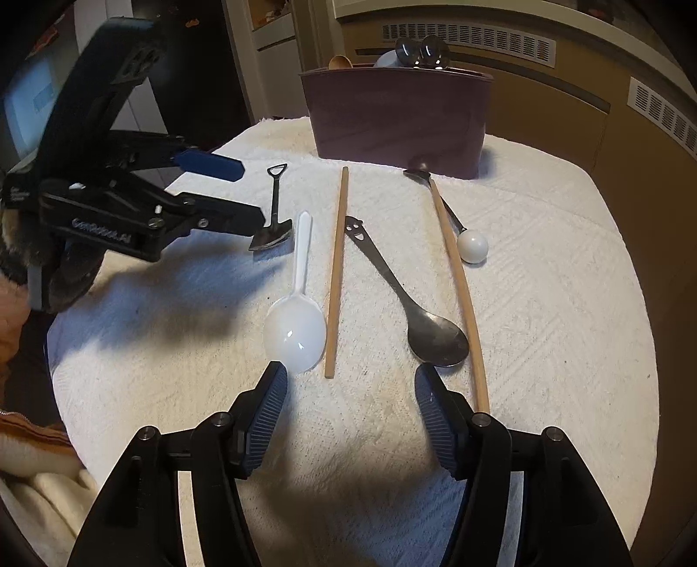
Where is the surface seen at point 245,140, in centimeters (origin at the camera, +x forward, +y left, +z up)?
(37.2, 17.5, 26.0)

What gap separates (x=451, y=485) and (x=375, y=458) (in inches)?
1.45

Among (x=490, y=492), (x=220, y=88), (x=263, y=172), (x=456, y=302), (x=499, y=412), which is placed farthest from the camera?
(x=220, y=88)

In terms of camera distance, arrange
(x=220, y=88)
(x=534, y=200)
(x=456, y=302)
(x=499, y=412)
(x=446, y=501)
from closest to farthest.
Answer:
(x=446, y=501), (x=499, y=412), (x=456, y=302), (x=534, y=200), (x=220, y=88)

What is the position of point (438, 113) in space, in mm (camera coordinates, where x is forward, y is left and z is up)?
(184, -77, 158)

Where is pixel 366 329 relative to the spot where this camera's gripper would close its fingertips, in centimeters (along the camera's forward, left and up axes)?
(1.3, -0.8, 1.9)

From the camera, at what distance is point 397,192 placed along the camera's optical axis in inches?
8.58

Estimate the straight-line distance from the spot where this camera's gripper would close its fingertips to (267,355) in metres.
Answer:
0.046

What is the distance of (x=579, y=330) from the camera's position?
4.80 inches

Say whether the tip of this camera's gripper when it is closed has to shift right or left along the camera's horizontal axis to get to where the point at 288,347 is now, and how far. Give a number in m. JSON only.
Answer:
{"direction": "left", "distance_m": 0.033}

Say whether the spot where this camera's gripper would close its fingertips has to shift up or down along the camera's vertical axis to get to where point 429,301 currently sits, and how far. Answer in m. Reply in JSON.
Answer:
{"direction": "up", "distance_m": 0.033}

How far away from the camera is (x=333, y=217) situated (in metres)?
0.204

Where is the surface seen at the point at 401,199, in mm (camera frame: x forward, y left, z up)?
(211, -44, 80)

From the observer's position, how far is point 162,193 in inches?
3.83

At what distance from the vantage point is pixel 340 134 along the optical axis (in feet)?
0.795

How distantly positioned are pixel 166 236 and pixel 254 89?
241.9 centimetres

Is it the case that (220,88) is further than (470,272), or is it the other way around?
(220,88)

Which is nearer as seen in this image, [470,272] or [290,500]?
[290,500]

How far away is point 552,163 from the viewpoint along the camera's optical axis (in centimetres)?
25.0

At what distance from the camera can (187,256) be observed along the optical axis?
0.655 ft

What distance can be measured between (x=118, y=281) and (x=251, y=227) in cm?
18.7

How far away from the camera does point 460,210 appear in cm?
19.7

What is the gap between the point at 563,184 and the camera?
0.219 m

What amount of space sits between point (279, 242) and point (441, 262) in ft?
0.370

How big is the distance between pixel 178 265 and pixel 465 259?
22.2 cm

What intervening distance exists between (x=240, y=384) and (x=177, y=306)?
0.280 ft

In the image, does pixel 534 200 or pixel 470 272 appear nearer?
pixel 470 272
